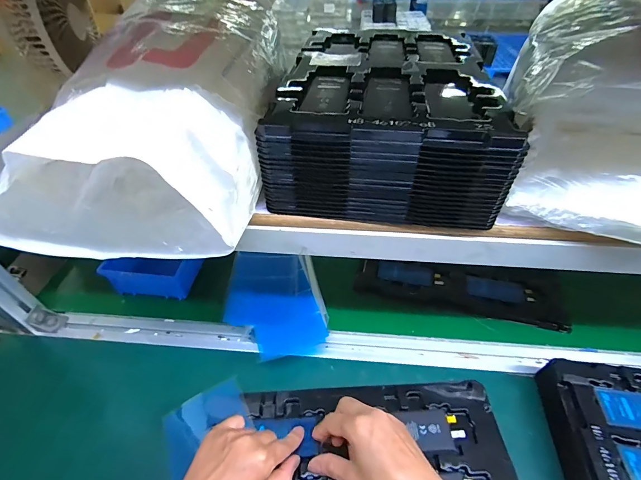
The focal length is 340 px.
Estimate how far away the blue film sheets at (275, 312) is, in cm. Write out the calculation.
Endpoints: (274, 253), (274, 359)
Actual size ≈ 15.9 cm
Size in the image = 359 - 253 = 106 px
Depth = focal length · actual size / size in the image = 340 · 15.9 / 106 = 51.0 cm
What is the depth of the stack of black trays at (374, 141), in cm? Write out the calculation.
Endpoints: (255, 132), (527, 132)
Actual size ≈ 34.2 cm
Size in the image = 527 - 255 = 272 px
Depth = focal length · actual size / size in the image = 340 · 34.2 / 272 = 42.8 cm
